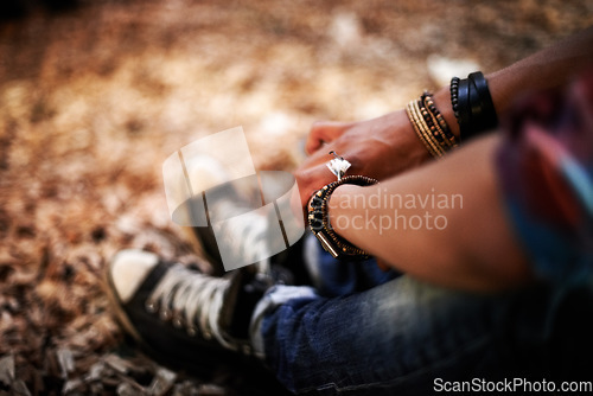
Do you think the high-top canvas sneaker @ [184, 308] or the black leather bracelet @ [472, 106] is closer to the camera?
The black leather bracelet.
